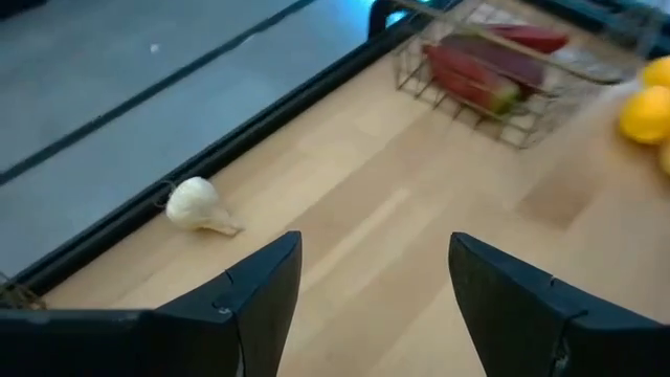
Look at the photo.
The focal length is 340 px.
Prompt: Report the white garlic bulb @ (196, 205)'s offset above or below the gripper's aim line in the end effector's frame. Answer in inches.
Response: The TCP, moving up or down in the tool frame to center on the white garlic bulb @ (196, 205), needs to go 2.3 in down.

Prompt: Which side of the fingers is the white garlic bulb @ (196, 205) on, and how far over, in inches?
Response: Roughly 5.4 in to the left for the white garlic bulb @ (196, 205).

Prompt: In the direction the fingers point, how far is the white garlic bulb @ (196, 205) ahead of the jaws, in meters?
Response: About 0.180 m, forward only.

